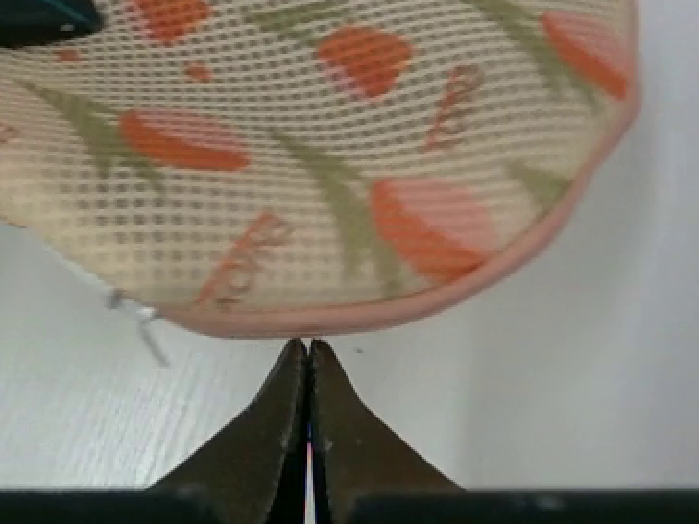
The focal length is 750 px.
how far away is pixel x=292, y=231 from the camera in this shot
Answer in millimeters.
150 millimeters
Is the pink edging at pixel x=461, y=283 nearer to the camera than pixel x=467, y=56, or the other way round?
The pink edging at pixel x=461, y=283
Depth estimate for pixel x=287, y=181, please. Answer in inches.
6.2 inches
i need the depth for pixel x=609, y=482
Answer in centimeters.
25.9 centimeters
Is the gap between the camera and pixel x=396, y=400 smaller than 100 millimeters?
Nope
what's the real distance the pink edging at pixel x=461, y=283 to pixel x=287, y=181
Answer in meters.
0.042 meters
